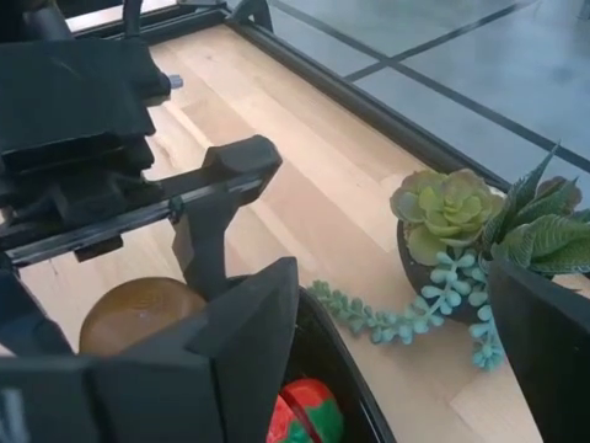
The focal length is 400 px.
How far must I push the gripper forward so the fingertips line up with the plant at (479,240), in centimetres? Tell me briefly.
12 cm or so.
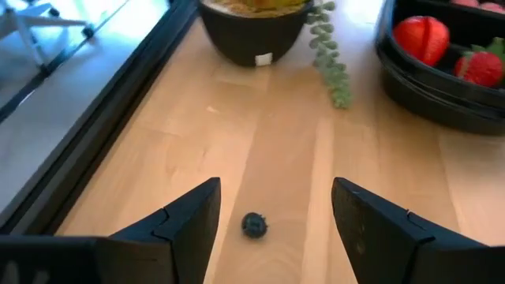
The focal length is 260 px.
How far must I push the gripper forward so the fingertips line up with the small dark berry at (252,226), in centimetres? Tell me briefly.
3 cm or so.
